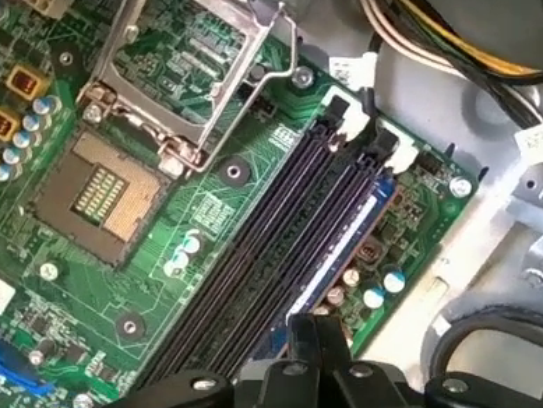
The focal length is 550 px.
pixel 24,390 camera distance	0.228m
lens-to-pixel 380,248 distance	0.206m
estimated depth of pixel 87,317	0.221m
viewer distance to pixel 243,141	0.207m
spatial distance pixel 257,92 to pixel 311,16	0.043m
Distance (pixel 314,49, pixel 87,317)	0.138m
